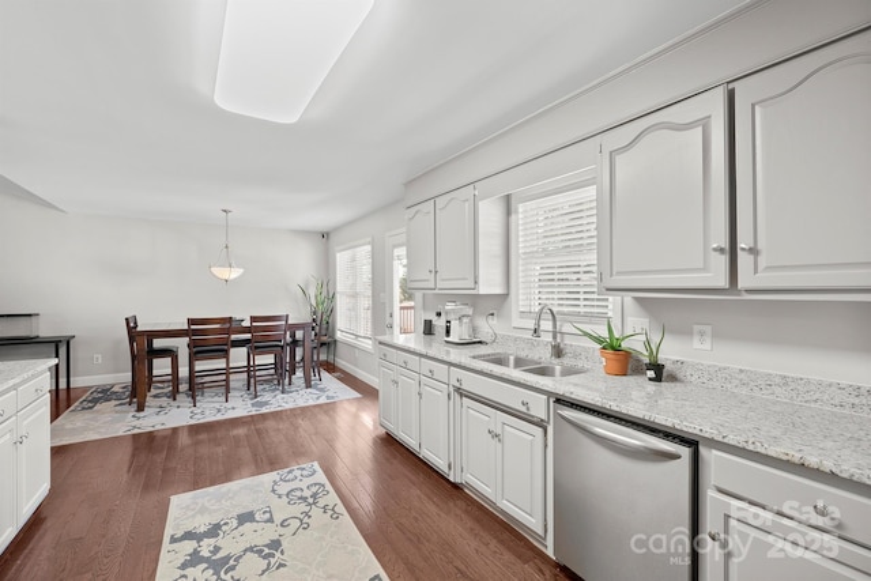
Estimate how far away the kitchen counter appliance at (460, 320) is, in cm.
320.9
